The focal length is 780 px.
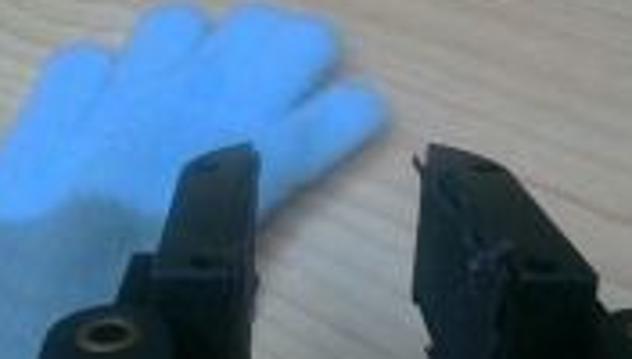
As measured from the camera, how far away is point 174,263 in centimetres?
7.7

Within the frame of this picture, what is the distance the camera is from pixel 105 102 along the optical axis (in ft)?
0.62

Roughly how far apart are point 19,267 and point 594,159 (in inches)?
5.14

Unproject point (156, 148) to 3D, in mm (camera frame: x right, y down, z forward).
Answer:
(-37, -7, 176)

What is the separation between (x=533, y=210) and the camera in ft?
0.29

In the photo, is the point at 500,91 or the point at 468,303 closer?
the point at 468,303

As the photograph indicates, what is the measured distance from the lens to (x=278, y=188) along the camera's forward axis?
17.4 centimetres

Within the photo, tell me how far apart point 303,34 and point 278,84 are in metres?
0.02

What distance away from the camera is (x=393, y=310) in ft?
0.55

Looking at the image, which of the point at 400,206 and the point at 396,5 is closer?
the point at 400,206

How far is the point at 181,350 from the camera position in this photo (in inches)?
3.02

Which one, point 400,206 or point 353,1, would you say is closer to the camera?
point 400,206

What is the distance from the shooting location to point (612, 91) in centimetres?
19.5

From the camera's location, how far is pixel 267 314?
0.17 metres

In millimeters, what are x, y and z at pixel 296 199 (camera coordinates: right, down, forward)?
(-5, 5, 183)

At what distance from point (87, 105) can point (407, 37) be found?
0.279 feet

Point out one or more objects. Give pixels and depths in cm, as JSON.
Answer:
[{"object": "glove", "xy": [113, 195], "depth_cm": 16.7}]

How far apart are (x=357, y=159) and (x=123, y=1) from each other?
87mm
